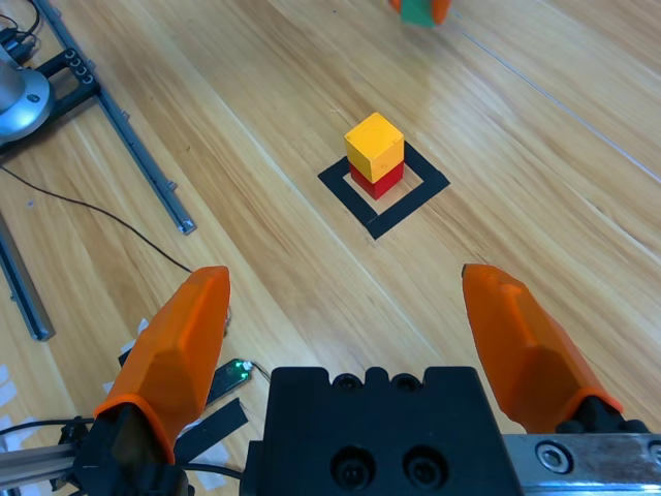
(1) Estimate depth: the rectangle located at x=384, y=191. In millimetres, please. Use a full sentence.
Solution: The z-distance from the camera to the rectangle located at x=384, y=191 is 431 millimetres.
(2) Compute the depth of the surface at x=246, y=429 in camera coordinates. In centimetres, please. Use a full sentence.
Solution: In camera coordinates, the surface at x=246, y=429 has a depth of 37.4 centimetres.
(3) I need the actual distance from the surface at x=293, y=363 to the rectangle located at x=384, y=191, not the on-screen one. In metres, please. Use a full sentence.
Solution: The Euclidean distance from the surface at x=293, y=363 to the rectangle located at x=384, y=191 measures 0.199 metres.
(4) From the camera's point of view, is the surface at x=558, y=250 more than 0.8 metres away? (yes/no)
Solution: No
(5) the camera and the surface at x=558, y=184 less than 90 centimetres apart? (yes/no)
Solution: Yes
